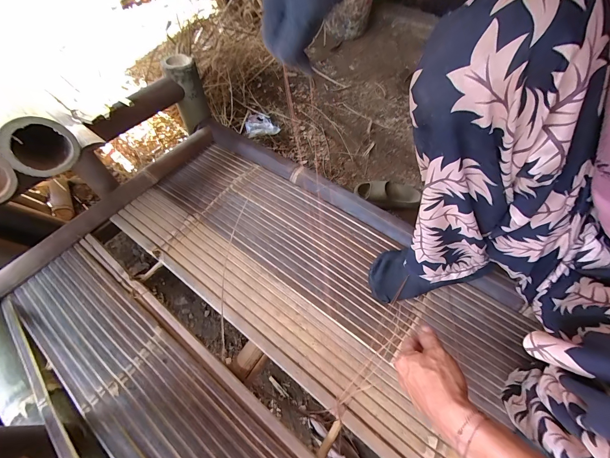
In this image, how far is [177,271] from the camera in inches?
20.67

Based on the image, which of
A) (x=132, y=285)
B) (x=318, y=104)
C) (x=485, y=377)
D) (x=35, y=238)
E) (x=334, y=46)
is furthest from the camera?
(x=334, y=46)

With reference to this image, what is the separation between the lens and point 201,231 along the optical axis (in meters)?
0.584

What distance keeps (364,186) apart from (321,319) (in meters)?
0.670

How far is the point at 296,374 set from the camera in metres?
0.438

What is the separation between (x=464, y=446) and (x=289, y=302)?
12.12 inches

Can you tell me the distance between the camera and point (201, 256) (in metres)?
0.543

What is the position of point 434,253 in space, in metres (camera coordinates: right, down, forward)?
(0.182, 0.035, 0.383)

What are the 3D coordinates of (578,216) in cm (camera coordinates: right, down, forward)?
(28.0, -1.3, 28.0)

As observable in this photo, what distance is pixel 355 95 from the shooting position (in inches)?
54.27

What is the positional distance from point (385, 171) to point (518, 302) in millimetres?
716

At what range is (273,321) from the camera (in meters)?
0.479

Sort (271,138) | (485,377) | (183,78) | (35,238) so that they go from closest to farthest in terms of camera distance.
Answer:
1. (485,377)
2. (183,78)
3. (35,238)
4. (271,138)

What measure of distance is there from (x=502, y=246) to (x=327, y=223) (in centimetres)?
32.1

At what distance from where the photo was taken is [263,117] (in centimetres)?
127.0

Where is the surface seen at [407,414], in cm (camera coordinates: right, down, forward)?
(15.5, 28.0, 41.4)

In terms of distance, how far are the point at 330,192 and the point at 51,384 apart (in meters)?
0.601

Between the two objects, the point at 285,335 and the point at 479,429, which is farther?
the point at 285,335

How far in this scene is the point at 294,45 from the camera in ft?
1.113

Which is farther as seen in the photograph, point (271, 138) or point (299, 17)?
point (271, 138)

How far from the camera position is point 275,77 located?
144.8 centimetres

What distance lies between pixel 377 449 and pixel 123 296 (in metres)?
0.487

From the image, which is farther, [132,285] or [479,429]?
[132,285]
